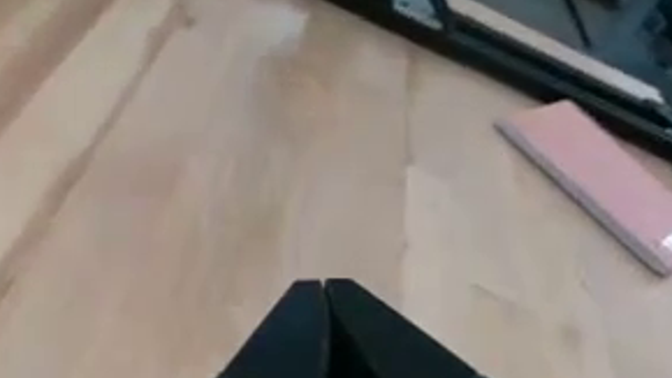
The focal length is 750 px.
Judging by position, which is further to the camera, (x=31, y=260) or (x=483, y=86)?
(x=483, y=86)

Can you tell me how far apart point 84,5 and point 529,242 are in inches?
13.58

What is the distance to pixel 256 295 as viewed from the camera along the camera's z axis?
0.373m

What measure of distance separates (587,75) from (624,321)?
1.128 feet

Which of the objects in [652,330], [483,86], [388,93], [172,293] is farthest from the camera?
[483,86]

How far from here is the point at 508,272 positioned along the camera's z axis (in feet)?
1.605

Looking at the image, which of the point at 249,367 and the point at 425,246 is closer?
the point at 249,367

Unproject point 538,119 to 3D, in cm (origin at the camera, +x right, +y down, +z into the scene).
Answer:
(17.1, -6.0, 66.5)

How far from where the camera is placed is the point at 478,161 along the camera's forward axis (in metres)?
0.582

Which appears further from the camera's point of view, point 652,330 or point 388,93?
point 388,93

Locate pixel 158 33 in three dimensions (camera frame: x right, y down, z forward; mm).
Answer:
(-125, -109, 514)

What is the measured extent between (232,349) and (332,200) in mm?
143

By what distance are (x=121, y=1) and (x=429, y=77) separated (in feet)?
0.888

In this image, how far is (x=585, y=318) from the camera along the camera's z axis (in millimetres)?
490

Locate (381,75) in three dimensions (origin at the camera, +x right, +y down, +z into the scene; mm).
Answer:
(35, -93, 619)

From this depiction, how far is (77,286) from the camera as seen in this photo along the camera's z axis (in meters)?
0.324

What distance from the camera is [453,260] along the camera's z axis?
18.60 inches

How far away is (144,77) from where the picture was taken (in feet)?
1.530

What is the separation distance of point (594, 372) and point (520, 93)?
32.5 cm

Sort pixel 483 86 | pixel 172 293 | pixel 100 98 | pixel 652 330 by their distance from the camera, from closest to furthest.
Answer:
pixel 172 293 < pixel 100 98 < pixel 652 330 < pixel 483 86

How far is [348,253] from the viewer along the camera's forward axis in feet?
1.411

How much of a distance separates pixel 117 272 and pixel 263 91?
21.3 cm

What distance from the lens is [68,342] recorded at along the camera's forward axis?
0.988 feet
